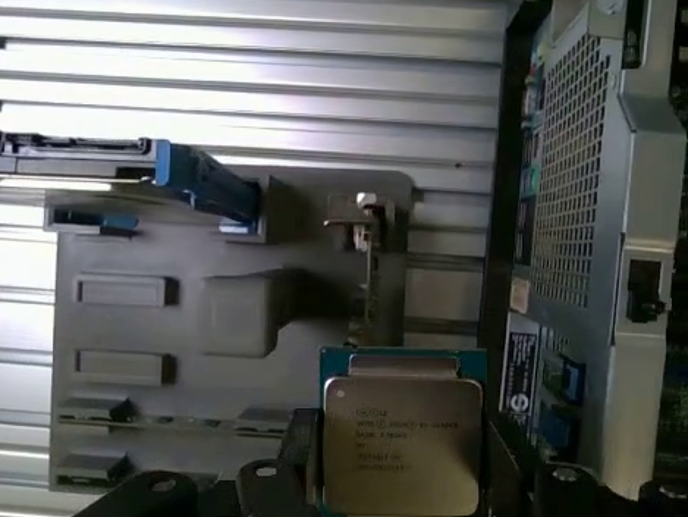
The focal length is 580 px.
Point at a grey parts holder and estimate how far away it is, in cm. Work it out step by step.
Location: (187, 345)
Endpoints: (55, 329), (402, 329)
Size in pixels = 402 − 55 = 347 px
True size ≈ 20.8 cm
Distance = focal length × true size ÷ size in pixels = 580 × 20.8 ÷ 347 = 34.8 cm
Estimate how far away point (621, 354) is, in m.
0.180
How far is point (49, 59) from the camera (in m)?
0.352
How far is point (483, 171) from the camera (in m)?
0.342
